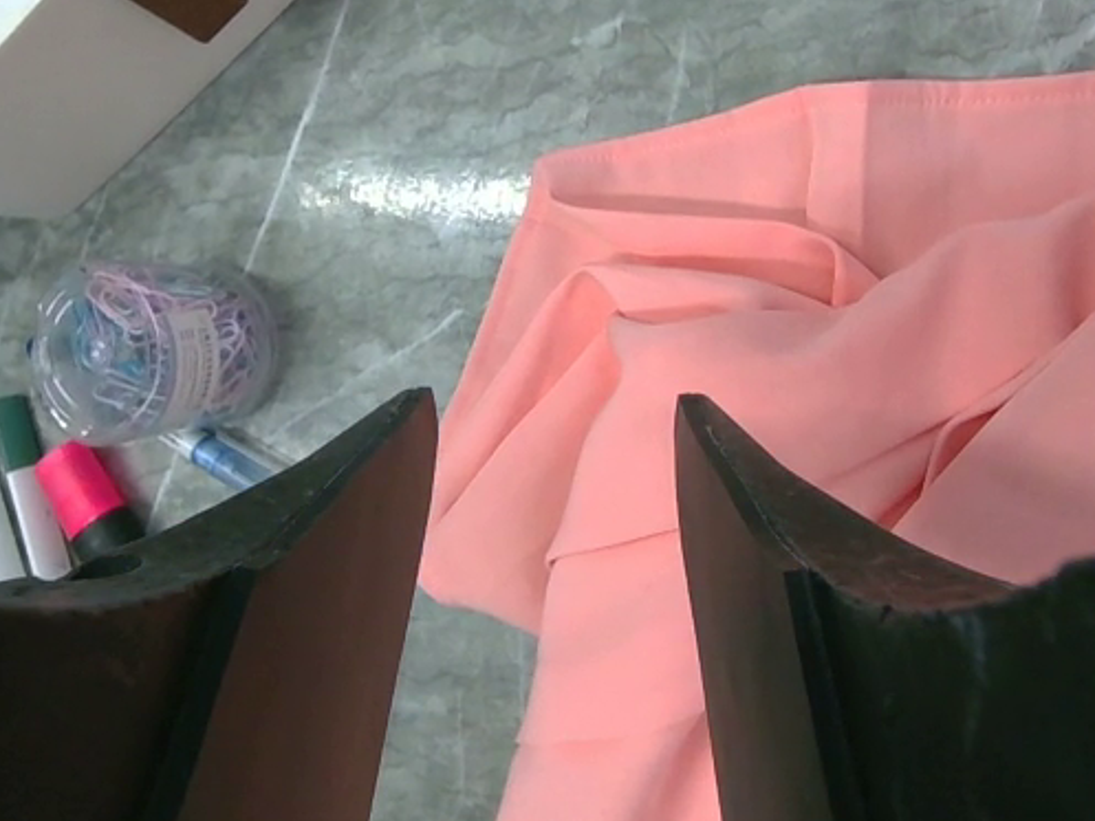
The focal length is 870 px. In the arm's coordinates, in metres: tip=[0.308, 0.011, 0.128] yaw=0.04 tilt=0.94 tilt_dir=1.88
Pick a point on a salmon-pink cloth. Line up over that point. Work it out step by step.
Salmon-pink cloth: at (977, 302)
Spot straight below the gripper: (653, 383)
Offset right in the image ≈ 0.073 m
Offset up in the image ≈ 0.020 m
Image right, in the arm's axes = (cos(yaw), sin(yaw)) = (cos(0.04), sin(0.04)) = (0.999, 0.040)
Image up, in the arm's axes = (-sin(yaw), cos(yaw)) = (-0.040, 0.999)
Move = offset right · image right + offset up · image up = 0.073 · (0.999, 0.040) + 0.020 · (-0.040, 0.999) = (0.072, 0.023) m
Goal = tip + move = (0.308, 0.011) + (0.072, 0.023) = (0.380, 0.034) m
Distance to move = √(0.072² + 0.023²) = 0.076 m
Lined up before the move (within 0.02 m)? 0.076 ≥ 0.02, so no
